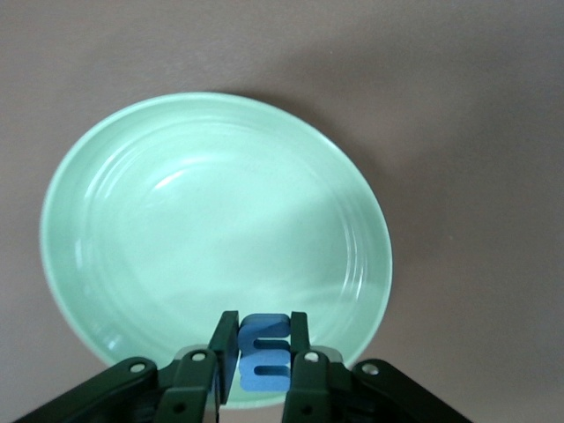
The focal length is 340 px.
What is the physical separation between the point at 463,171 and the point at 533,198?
4.5cm

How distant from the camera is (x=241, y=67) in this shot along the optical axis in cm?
17.9

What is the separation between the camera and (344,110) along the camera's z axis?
183mm

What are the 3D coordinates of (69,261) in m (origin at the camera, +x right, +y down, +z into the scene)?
(-0.131, 0.028, 0.206)

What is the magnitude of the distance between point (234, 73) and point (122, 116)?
0.200ft

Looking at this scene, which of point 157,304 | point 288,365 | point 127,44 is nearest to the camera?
point 288,365

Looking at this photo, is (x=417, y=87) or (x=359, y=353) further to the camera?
(x=359, y=353)

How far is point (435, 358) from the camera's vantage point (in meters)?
0.235

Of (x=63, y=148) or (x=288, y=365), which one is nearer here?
(x=288, y=365)

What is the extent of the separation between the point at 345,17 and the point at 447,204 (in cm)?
11.6

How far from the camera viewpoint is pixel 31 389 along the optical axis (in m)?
0.270

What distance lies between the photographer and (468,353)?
9.15 inches

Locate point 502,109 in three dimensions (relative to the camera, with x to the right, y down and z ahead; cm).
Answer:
(11.4, -5.5, 17.8)

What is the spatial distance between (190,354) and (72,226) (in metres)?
0.131

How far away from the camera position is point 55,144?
199mm

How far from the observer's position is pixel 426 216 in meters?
0.200

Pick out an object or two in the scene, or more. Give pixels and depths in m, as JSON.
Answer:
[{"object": "bare plate", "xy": [211, 230], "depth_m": 0.208}]

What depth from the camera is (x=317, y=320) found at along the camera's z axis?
0.729ft
